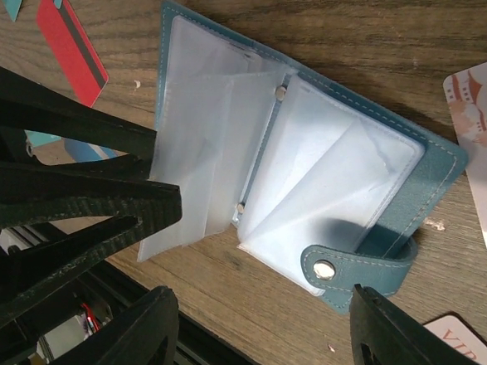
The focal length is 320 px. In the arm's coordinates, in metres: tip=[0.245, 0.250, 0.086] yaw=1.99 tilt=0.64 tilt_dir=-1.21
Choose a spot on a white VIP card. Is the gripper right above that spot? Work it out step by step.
White VIP card: at (449, 328)
Going straight down, the gripper lands at: (349, 223)
Offset right in the image ~ 0.046 m
Offset up in the image ~ -0.044 m
Image right, in the arm's axes = (cos(yaw), sin(yaw)) = (cos(1.99), sin(1.99)) = (-0.407, 0.913)
Image up, in the arm's axes = (-sin(yaw), cos(yaw)) = (-0.913, -0.407)
Move = offset right * image right + offset up * image up = 0.046 * (-0.407, 0.913) + (-0.044) * (-0.913, -0.407) = (0.021, 0.060) m
Target = tip + move = (0.245, 0.250) + (0.021, 0.060) = (0.266, 0.310) m
Length of the move = sqrt(0.021**2 + 0.060**2) = 0.064 m
Lined up (within 0.02 m)? 0.064 >= 0.02, so no
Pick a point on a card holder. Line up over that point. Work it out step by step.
Card holder: at (325, 180)
Going straight down, the gripper lands at: (349, 223)
Offset right in the image ~ -0.012 m
Offset up in the image ~ 0.018 m
Image right, in the arm's axes = (cos(yaw), sin(yaw)) = (cos(1.99), sin(1.99)) = (-0.407, 0.913)
Image up, in the arm's axes = (-sin(yaw), cos(yaw)) = (-0.913, -0.407)
Move = offset right * image right + offset up * image up = -0.012 * (-0.407, 0.913) + 0.018 * (-0.913, -0.407) = (-0.012, -0.018) m
Target = tip + move = (0.245, 0.250) + (-0.012, -0.018) = (0.233, 0.232) m
Length of the move = sqrt((-0.012)**2 + (-0.018)**2) = 0.022 m
Lined up already (within 0.02 m)? 0.022 >= 0.02, so no
